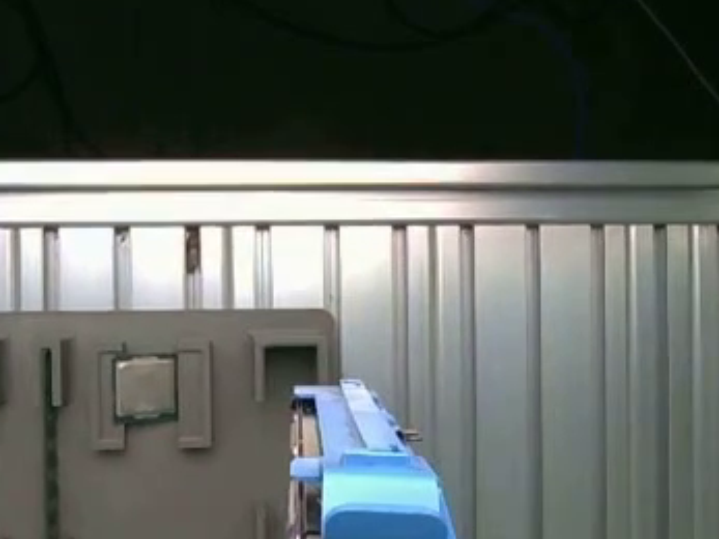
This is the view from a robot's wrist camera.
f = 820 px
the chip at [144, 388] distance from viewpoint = 44.3 centimetres
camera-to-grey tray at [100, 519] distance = 44.3 centimetres
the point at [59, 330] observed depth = 44.4 centimetres
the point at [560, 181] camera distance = 50.0 centimetres
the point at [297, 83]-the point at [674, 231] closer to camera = The point at [674, 231]
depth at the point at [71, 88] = 127.6 centimetres
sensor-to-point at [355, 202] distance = 48.3 centimetres
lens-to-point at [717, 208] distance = 51.5 centimetres
